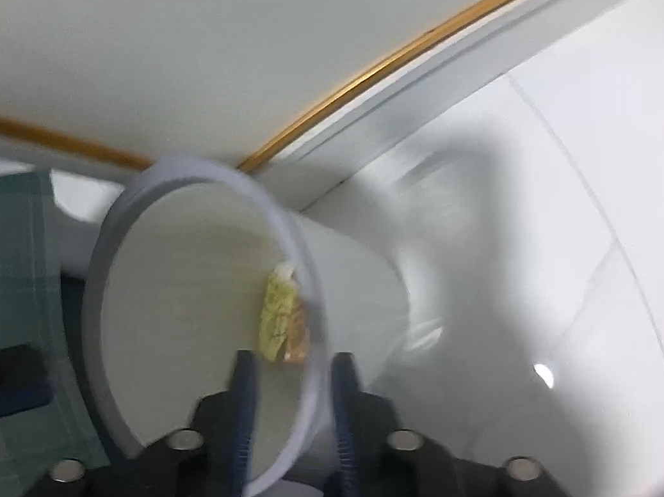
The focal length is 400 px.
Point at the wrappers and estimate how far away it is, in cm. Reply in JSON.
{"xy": [283, 324], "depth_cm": 35.7}
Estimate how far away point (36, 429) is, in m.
0.235
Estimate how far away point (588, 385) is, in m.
0.278
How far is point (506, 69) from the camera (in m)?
0.312
